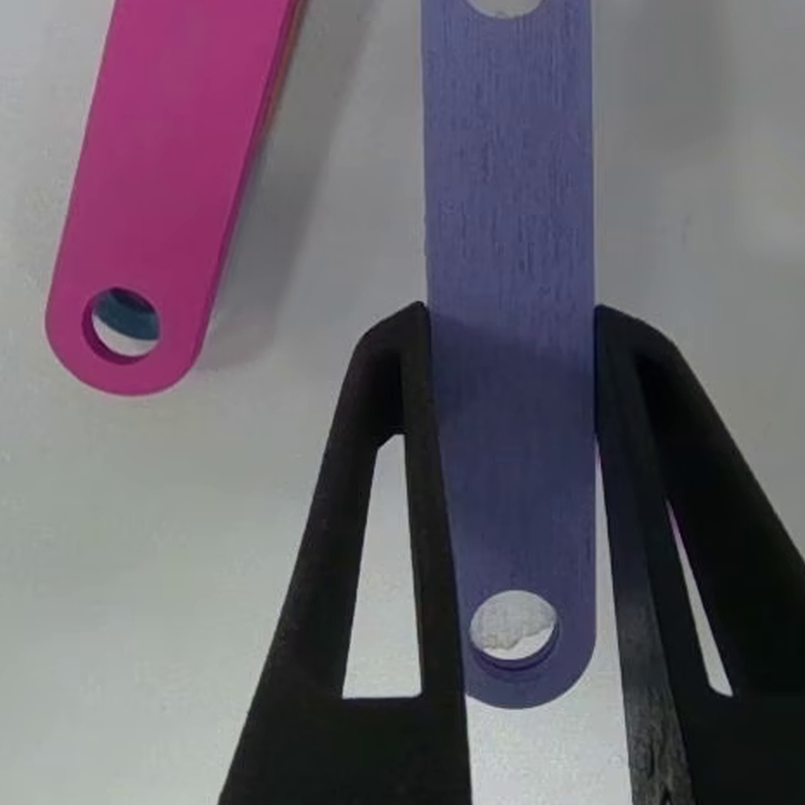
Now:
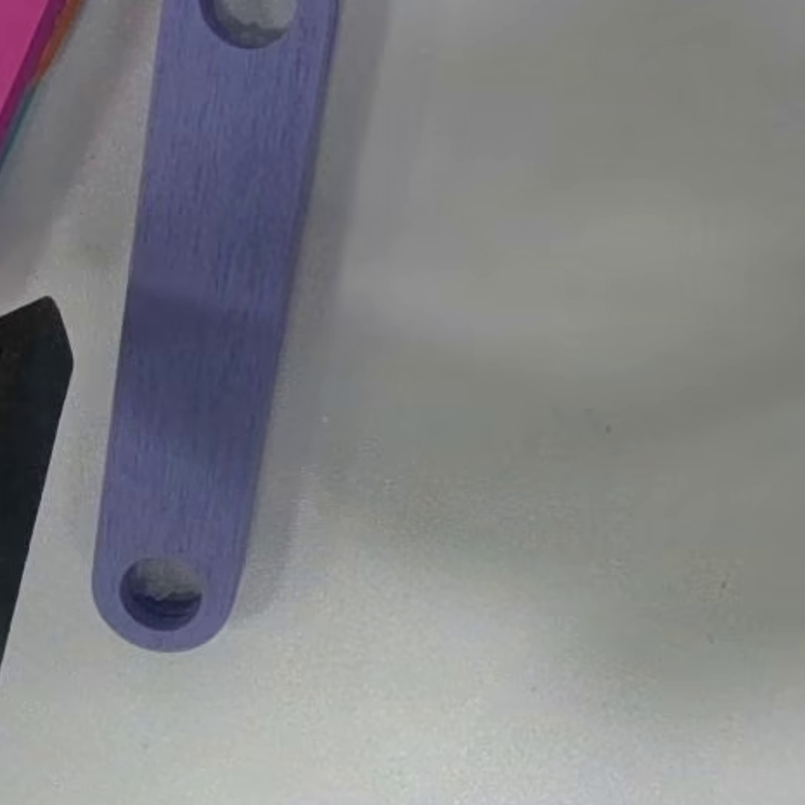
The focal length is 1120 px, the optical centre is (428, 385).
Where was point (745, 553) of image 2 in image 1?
hidden
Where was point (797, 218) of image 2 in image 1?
[766, 238]
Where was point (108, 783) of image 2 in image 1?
[128, 739]
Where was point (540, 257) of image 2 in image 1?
hidden
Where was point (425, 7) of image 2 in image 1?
hidden
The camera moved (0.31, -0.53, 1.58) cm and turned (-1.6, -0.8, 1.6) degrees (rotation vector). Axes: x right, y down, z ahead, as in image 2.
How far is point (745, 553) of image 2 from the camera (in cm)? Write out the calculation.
In image 1: hidden, so can't triangulate
Estimated depth ≈ 14.1 cm
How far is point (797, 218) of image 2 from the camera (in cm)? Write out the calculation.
In image 1: (766, 238)
Lens distortion: small
Corrected for the turn = (766, 238) rotated by (1.6, 0.8, -1.6) degrees = (780, 196)
Disparity in y = 196 - 218 = -22 px
Pixels from centre = 196 - 385 = -189 px
Depth = (focal length · move down - pixels from centre · move ahead) / disparity = (1120 · (-0.53) - (-189) · 1.58) / (-22) = (-593.6 - (-298.62)) / (-22) = -294.98 / (-22) = 13.4 cm
